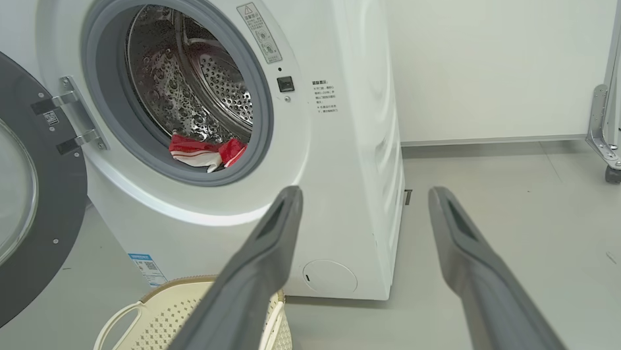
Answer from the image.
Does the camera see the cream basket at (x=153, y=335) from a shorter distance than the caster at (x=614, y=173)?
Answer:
yes
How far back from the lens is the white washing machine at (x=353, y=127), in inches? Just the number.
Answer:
16.7
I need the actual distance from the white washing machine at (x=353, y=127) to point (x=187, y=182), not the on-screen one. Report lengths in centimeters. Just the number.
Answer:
32.8
